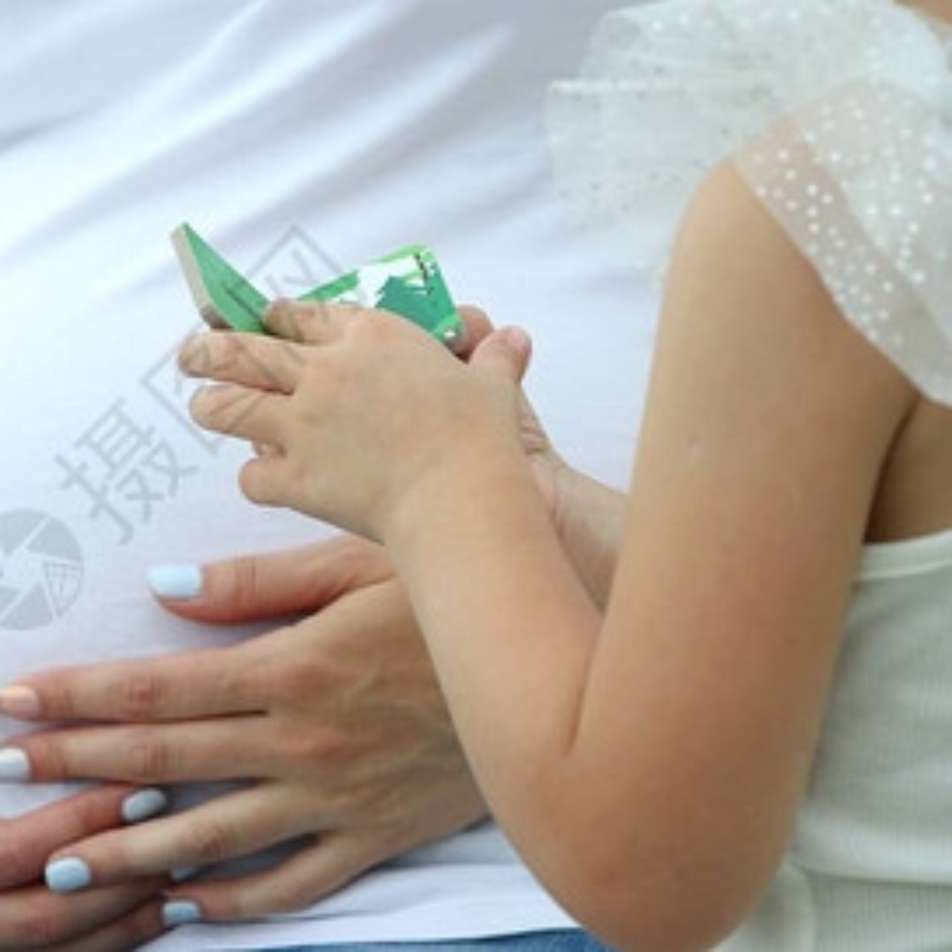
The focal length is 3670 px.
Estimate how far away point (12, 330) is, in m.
1.47
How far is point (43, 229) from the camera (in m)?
1.48
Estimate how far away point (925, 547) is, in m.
1.13
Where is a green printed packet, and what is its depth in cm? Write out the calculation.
Pixel: (358, 288)
Edges: (183, 274), (453, 302)
Apparent size = sqrt((453 - 183)^2 + (302 - 274)^2) = 271 px
Physical size: about 9.3 cm
Distance = focal length * physical size / apparent size = 3670 * 9.3 / 271 = 125.9 cm
